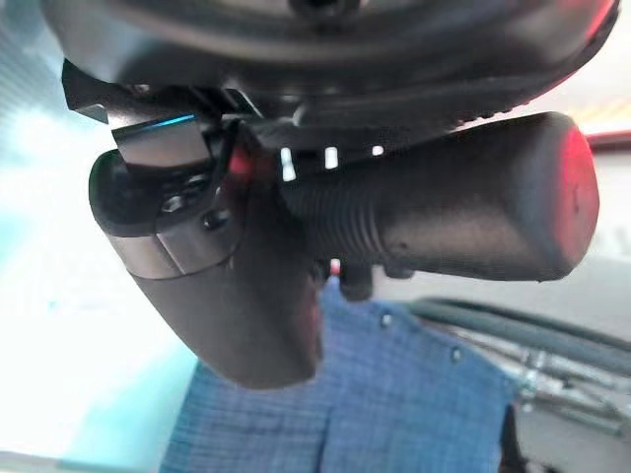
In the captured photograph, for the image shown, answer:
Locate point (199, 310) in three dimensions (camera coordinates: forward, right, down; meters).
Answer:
(0.068, -0.026, 0.015)

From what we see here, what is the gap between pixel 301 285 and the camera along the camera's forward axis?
7.9 centimetres

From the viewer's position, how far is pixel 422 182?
0.06 m

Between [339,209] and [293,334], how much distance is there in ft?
0.12

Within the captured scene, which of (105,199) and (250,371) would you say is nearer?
(105,199)

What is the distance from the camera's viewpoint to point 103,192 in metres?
0.06

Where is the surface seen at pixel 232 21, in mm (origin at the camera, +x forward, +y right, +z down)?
(42, -12, -31)

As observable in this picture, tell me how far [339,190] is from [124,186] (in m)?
0.05

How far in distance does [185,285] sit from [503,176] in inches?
2.53

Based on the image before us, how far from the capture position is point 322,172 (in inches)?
3.10

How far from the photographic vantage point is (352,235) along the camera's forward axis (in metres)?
0.07

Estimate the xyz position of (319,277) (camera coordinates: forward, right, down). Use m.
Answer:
(0.088, 0.001, 0.010)

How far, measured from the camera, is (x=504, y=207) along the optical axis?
2.04 inches

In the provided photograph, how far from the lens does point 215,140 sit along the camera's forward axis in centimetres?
6.0

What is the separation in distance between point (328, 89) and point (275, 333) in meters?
0.06

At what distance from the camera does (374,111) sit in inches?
2.17

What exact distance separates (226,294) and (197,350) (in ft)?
0.07

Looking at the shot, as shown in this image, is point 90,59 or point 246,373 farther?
point 246,373

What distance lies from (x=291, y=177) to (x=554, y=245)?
0.205 ft

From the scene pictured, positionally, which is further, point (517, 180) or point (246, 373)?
point (246, 373)

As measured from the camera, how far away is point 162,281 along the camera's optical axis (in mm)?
63
